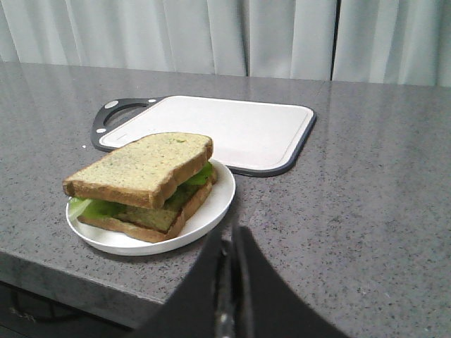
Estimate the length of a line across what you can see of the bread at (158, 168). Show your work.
True span ~ 13.4 cm
Opposite edges: (94, 198), (212, 144)
Apparent span = sqrt((212 - 94)**2 + (198 - 144)**2) = 130 px
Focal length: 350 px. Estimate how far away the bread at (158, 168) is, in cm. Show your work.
Depth = focal length * true span / apparent span = 350 * 13.4 / 130 = 36.1 cm
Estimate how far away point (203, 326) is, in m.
0.064
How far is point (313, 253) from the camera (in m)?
0.320
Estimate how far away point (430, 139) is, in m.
0.502
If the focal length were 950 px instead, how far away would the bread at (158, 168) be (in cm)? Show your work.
Depth = focal length * true span / apparent span = 950 * 13.4 / 130 = 97.9 cm
